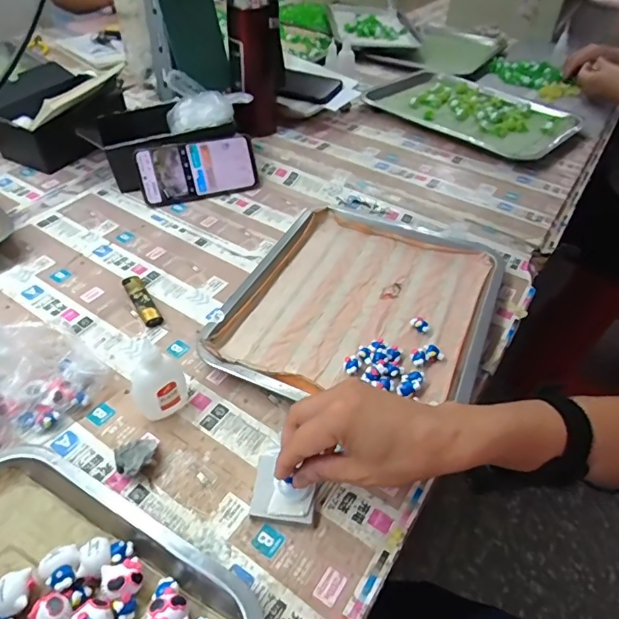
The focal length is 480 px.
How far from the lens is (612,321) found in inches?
50.09

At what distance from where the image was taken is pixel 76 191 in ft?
2.194

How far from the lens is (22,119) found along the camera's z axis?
27.68 inches

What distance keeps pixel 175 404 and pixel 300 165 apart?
425 millimetres

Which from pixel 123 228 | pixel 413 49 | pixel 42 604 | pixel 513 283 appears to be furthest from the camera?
pixel 413 49

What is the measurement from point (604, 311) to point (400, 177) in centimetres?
91.0

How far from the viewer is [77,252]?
58.7cm

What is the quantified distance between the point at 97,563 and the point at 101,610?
0.096ft

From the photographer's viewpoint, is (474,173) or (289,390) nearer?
(289,390)

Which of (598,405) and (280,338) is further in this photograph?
(280,338)

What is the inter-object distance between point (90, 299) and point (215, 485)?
0.269 meters

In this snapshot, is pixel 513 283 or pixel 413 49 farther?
pixel 413 49

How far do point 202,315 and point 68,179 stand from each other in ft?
1.124

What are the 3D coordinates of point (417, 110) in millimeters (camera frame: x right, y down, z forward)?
(177, -324, 785)

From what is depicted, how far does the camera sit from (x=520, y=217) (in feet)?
2.022

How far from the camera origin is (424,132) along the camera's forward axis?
2.473 ft

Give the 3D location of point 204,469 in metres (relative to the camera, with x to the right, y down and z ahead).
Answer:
(-0.087, 0.133, 0.400)

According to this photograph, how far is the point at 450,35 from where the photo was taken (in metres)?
0.974

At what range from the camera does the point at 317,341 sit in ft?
1.652

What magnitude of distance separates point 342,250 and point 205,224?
185 millimetres

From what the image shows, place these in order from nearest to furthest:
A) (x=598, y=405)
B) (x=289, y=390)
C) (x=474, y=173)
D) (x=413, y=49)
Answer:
(x=598, y=405) < (x=289, y=390) < (x=474, y=173) < (x=413, y=49)

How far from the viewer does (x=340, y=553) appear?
356 mm

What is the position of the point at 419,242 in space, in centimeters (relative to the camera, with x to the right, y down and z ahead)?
(13.8, -8.4, 60.6)
